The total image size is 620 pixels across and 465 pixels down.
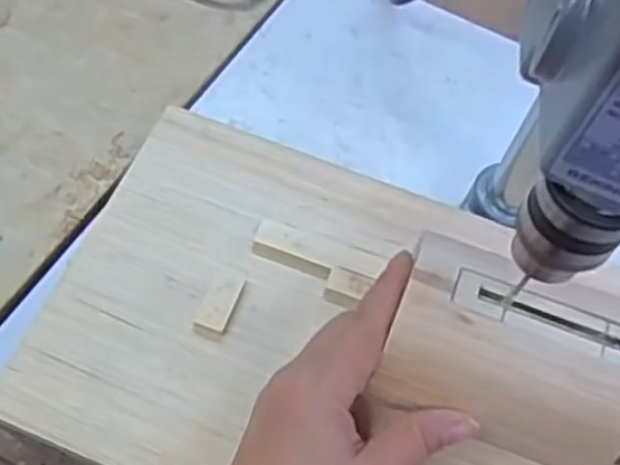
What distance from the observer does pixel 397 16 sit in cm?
57.4

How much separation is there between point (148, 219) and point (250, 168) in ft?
0.221

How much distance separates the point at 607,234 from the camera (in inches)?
10.50

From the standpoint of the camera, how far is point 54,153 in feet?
1.530

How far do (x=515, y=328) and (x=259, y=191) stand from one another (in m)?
0.173

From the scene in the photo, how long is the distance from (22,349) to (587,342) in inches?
9.97

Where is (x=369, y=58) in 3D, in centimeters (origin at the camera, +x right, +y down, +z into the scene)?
(3.7, -11.6, 55.4)

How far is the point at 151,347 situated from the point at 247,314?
0.169 ft

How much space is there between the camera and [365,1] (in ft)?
1.902

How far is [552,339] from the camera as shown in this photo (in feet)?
1.055

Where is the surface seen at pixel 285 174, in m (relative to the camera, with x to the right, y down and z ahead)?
(-0.016, -0.031, 0.452)

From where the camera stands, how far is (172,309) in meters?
0.395

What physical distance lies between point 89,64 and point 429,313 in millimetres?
304

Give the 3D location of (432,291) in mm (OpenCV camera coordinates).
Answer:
(48, 24, 323)

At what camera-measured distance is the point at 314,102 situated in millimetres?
528

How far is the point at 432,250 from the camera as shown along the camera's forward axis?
1.103ft

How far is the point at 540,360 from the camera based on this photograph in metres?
0.319
